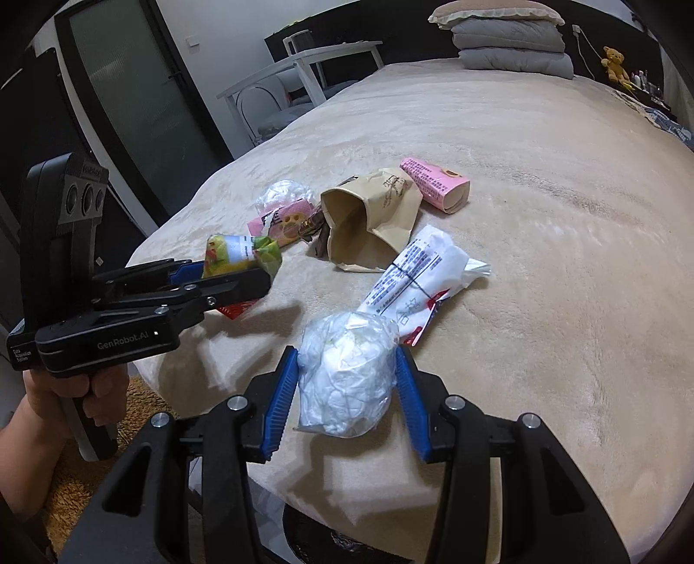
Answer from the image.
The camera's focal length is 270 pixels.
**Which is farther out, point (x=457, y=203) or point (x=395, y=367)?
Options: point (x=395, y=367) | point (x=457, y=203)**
point (x=457, y=203)

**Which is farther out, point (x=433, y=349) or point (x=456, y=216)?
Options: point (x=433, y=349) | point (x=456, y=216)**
point (x=456, y=216)

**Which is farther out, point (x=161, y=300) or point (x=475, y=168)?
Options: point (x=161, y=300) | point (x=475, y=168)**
point (x=475, y=168)

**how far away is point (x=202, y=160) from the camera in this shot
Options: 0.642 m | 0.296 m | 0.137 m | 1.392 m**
1.392 m

